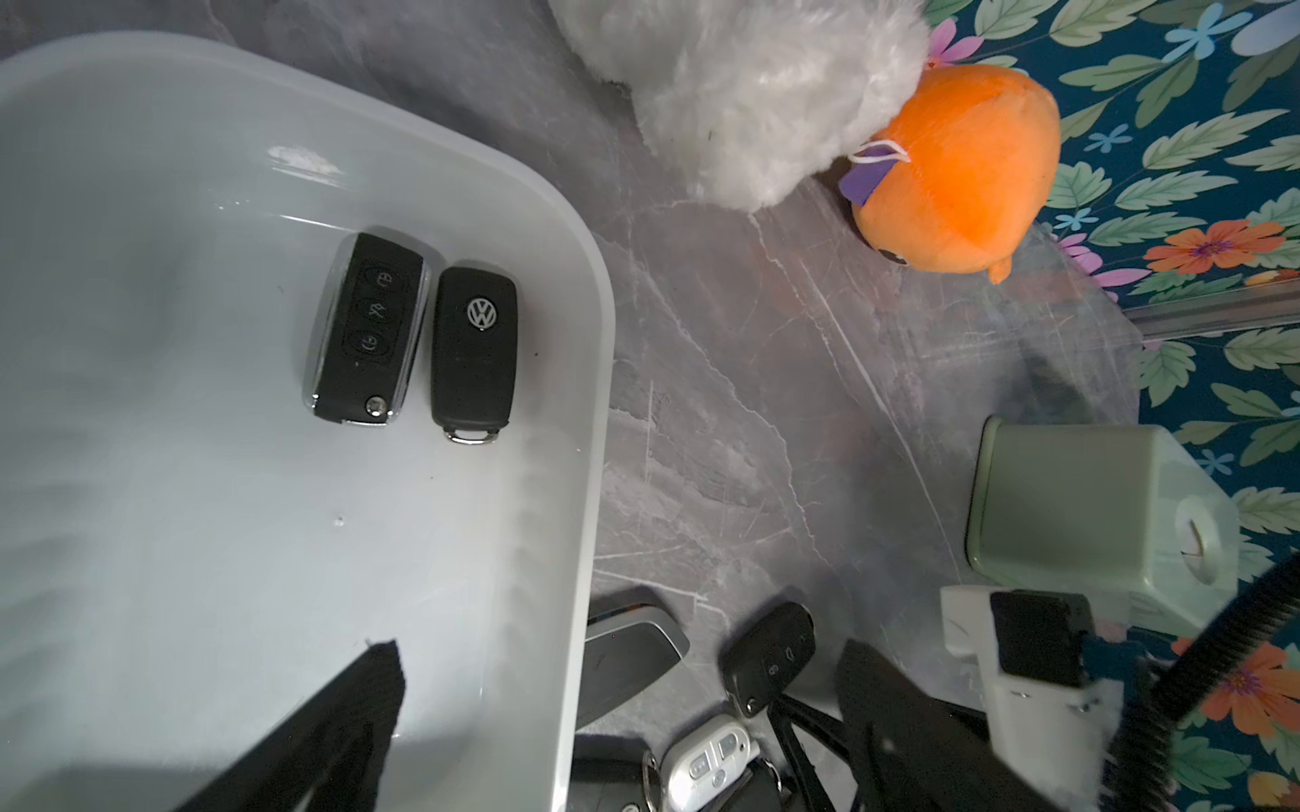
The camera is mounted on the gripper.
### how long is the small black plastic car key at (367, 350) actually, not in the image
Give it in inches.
3 in

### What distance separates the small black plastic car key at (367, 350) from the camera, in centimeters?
17 cm

